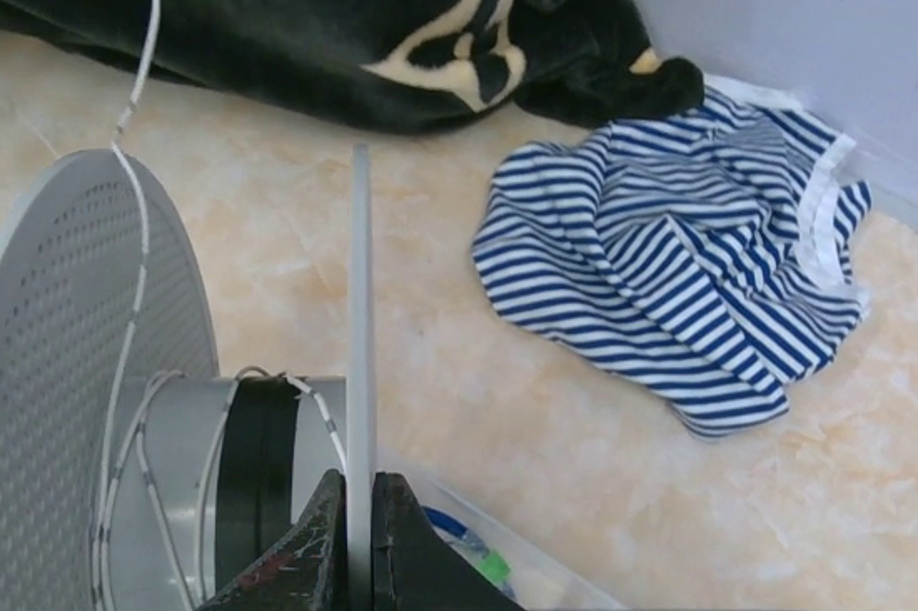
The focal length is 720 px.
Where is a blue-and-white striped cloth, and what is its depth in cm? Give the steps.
Pixel: (663, 237)
Endpoints: (539, 144), (849, 331)
Size in the image = √((849 − 539)² + (331 − 144)²) = 362 px
Real size ≈ 21.8 cm
Depth = focal length × real size ÷ size in the image = 720 × 21.8 ÷ 362 = 43.4 cm
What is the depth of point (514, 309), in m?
0.45
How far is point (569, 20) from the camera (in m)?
0.47
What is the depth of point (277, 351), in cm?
46.8
